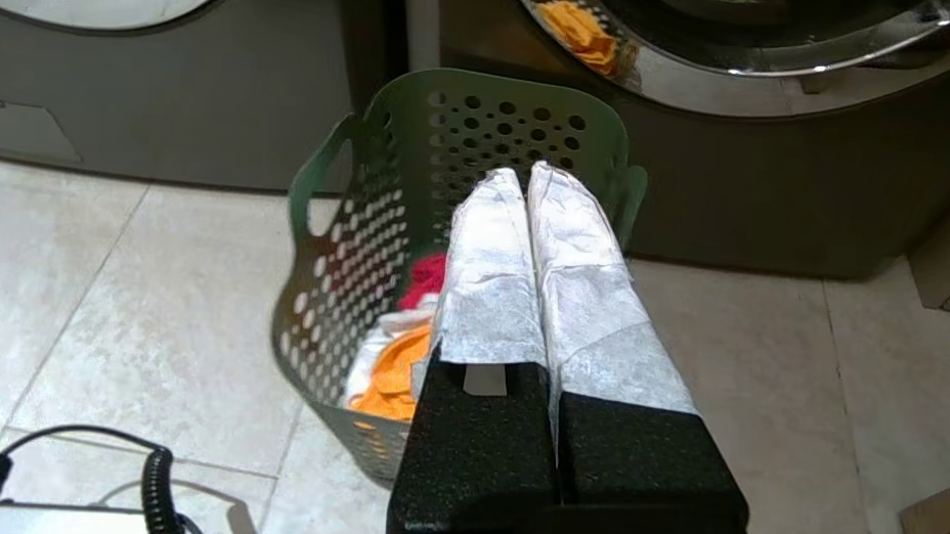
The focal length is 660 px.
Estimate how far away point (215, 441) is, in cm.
76.9
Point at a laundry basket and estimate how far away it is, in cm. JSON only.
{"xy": [456, 123], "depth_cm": 77.8}
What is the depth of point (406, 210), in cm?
84.3
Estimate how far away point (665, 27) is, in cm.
65.8
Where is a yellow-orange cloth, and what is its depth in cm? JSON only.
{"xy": [570, 18], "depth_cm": 65.5}
